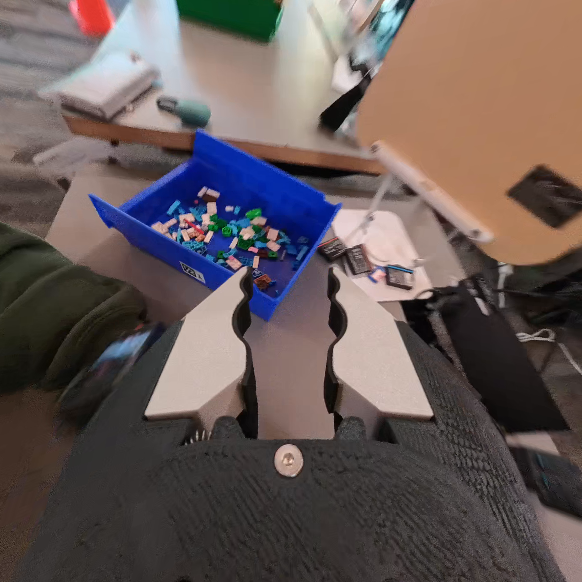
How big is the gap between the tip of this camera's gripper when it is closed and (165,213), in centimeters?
38.5

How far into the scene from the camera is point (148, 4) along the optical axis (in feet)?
2.269

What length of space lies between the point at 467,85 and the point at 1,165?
197.9cm

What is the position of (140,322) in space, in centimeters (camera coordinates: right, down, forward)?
(-18.2, 3.9, 29.6)

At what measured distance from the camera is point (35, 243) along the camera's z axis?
301 mm

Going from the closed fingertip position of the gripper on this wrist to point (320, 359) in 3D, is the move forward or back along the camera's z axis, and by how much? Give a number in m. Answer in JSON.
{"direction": "forward", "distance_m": 0.213}

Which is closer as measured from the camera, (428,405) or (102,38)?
(428,405)

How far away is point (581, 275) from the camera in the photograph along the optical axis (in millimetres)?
1375

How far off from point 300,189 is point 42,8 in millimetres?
3624

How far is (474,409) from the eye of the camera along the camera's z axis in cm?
6.3

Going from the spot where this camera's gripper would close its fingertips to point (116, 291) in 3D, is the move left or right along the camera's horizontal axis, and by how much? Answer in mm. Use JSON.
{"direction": "left", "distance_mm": 218}

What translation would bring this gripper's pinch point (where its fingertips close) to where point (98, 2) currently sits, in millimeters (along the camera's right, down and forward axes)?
(-1569, -2332, 1832)

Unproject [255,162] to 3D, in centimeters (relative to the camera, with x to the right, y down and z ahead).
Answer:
(-5.9, -21.4, 40.6)

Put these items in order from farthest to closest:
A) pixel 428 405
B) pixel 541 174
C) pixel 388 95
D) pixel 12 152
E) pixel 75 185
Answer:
1. pixel 12 152
2. pixel 75 185
3. pixel 388 95
4. pixel 541 174
5. pixel 428 405

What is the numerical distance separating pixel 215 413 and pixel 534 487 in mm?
425

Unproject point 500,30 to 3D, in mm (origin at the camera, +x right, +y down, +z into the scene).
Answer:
(224, -279, 261)

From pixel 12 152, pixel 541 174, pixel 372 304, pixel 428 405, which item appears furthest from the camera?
pixel 12 152

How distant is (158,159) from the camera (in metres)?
0.515

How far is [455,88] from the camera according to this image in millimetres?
299

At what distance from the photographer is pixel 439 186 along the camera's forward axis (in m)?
0.340

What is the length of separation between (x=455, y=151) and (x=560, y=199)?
126 millimetres

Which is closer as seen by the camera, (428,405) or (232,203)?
(428,405)

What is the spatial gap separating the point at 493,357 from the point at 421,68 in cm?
43.5

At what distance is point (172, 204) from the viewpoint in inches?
17.31

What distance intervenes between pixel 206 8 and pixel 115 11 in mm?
2954

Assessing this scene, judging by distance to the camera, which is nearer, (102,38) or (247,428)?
(247,428)

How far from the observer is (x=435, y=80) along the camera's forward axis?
0.310 metres
